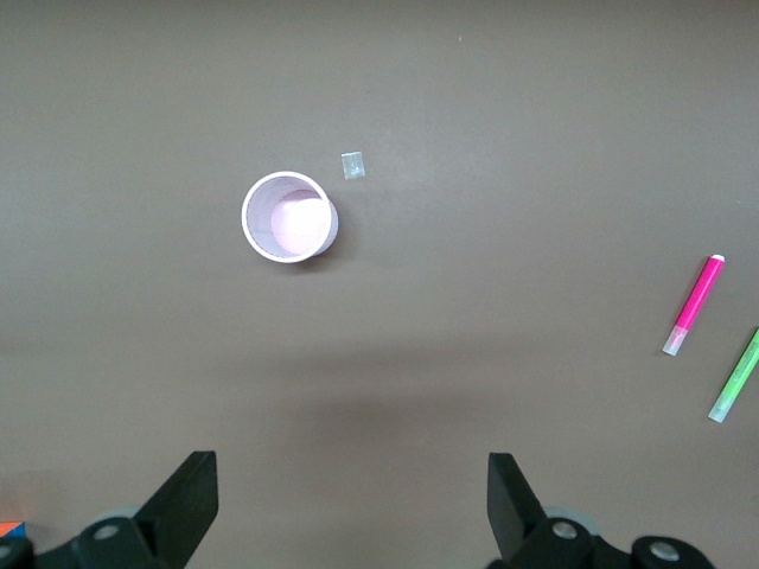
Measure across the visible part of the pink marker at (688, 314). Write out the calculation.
Physical span ≈ 12.9 cm
Edge pixels: (668, 354), (719, 255)
Span in pixels = sqrt((719 - 668)^2 + (354 - 255)^2) = 111 px
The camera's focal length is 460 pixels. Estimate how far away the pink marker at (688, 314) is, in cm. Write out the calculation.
Distance = focal length * physical span / span in pixels = 460 * 12.9 / 111 = 53.5 cm
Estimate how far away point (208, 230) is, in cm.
54.1
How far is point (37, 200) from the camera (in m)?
0.539
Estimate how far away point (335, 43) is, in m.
0.513
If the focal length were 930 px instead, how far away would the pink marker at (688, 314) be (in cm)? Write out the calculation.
Distance = focal length * physical span / span in pixels = 930 * 12.9 / 111 = 108.1 cm
